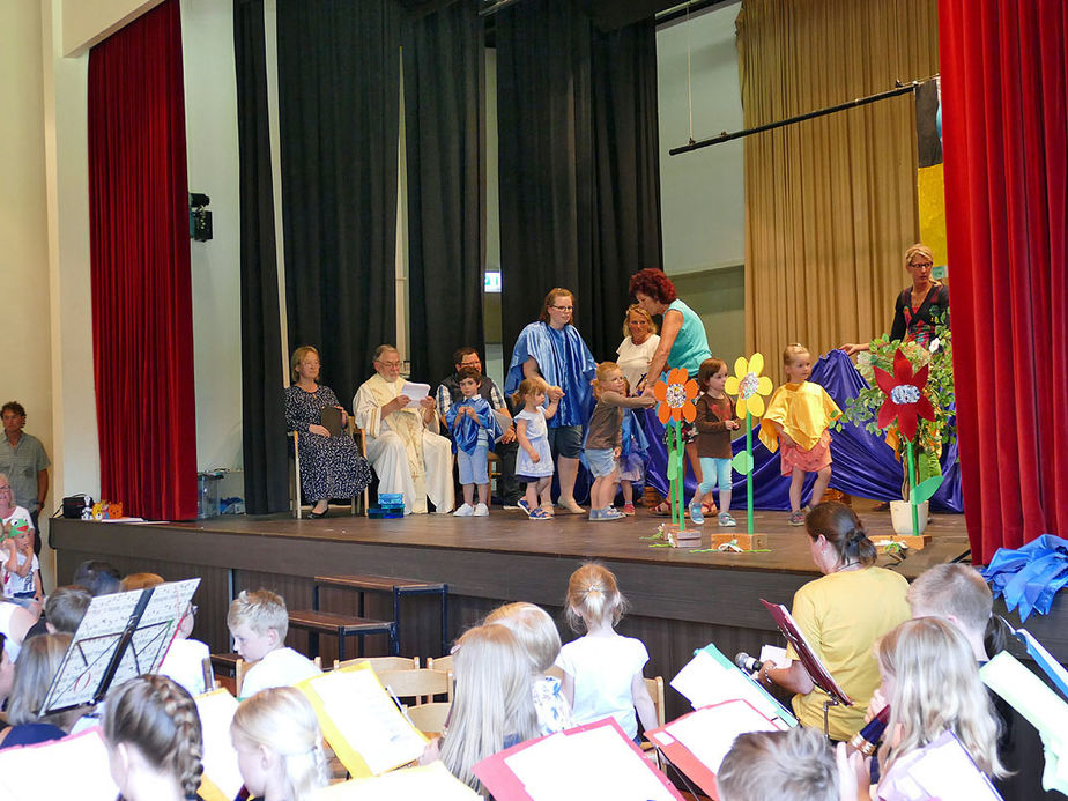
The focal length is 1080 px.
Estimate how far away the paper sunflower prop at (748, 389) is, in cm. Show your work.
Endpoints: (756, 352), (756, 418)
True size ≈ 30.1 cm
Size in the image = 418 − 352 = 66 px
Distance = focal length × true size / size in the image = 1080 × 30.1 / 66 = 492.5 cm
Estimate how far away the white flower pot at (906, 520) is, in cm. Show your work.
Endpoints: (890, 517), (928, 517)
True size ≈ 16.6 cm
Size in the image = 928 − 890 = 38 px
Distance = focal length × true size / size in the image = 1080 × 16.6 / 38 = 471.8 cm
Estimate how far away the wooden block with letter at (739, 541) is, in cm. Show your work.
Endpoints: (710, 540), (765, 543)
True size ≈ 24.5 cm
Size in the image = √((765 − 710)² + (543 − 540)²) = 55 px
Distance = focal length × true size / size in the image = 1080 × 24.5 / 55 = 481.1 cm
